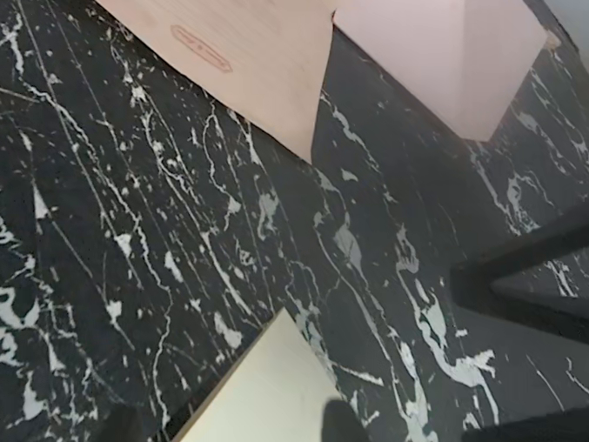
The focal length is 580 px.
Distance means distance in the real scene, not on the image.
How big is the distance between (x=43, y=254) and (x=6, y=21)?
0.082m

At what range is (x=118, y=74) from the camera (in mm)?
223

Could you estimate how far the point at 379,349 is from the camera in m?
0.277

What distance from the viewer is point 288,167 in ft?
0.889

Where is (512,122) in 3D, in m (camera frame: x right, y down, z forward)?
(0.157, -0.070, 0.437)

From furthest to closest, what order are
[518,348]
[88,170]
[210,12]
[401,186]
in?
[518,348] > [401,186] > [210,12] > [88,170]

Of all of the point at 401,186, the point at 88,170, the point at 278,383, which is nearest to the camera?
the point at 88,170

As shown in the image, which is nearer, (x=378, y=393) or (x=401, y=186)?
(x=378, y=393)

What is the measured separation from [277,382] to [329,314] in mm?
41

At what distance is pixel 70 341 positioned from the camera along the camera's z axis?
18.6 cm

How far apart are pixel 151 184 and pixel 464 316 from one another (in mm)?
185

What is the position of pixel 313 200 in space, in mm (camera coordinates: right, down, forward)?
(8, -11, 277)

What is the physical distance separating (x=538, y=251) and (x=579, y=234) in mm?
14

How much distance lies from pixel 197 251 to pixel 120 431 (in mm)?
138

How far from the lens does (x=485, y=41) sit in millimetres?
422

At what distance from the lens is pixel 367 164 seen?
31.0 cm

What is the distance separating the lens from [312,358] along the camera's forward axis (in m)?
0.248

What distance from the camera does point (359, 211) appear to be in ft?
0.968

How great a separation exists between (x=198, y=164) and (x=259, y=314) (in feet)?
0.198

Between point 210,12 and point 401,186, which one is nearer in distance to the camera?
point 210,12

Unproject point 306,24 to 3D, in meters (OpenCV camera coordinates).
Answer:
(0.006, -0.102, 0.311)

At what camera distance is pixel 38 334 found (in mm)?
180

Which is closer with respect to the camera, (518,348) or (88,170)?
(88,170)
